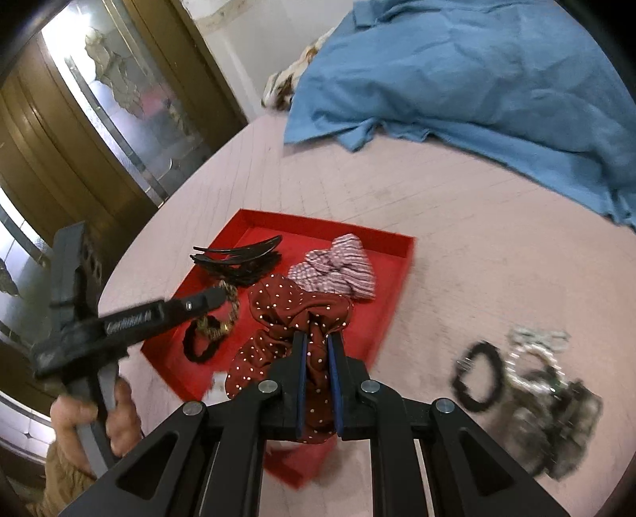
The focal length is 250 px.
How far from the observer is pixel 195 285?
0.932ft

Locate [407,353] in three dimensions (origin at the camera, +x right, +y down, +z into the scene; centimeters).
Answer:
(7.9, 6.8, 19.0)

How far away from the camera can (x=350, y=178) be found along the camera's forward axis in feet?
1.139

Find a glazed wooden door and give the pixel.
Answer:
(99, 119)

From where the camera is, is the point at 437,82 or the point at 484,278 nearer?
the point at 484,278

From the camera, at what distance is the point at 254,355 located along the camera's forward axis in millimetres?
128

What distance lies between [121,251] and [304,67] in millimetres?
913

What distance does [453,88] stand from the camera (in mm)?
262

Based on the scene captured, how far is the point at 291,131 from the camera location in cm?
44.3

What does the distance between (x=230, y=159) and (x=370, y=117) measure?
35.6 cm

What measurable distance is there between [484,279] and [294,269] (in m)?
0.193

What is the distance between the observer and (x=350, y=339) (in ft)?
0.683

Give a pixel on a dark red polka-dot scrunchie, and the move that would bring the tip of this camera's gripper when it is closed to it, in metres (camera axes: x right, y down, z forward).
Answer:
(302, 318), offset (-0.007, -0.014, -0.009)

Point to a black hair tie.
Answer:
(477, 378)

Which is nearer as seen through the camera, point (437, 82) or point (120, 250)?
point (437, 82)

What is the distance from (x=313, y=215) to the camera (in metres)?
0.322

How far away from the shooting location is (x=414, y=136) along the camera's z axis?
369 mm

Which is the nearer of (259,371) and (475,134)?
(259,371)

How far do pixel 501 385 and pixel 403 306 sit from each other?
0.120 metres

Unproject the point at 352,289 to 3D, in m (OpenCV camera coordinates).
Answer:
(0.034, 0.014, 0.213)
